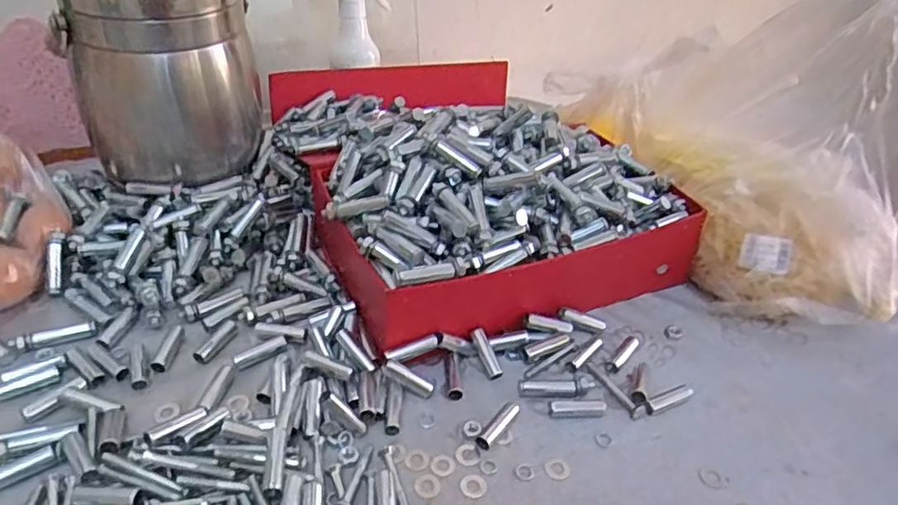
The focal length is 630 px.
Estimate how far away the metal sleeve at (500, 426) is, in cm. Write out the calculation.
Edges: (517, 403), (479, 447)
True size ≈ 4.0 cm
Size in pixels = √((517 − 479)² + (447 − 403)²) = 58 px
Distance from the camera = focal length × true size ÷ size in pixels = 630 × 4.0 ÷ 58 = 43.4 cm
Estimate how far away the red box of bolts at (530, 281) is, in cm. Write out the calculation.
Edges: (313, 208), (701, 208)
True size ≈ 38.1 cm
Size in pixels = 701 − 313 = 388 px
Distance from the camera = focal length × true size ÷ size in pixels = 630 × 38.1 ÷ 388 = 61.9 cm
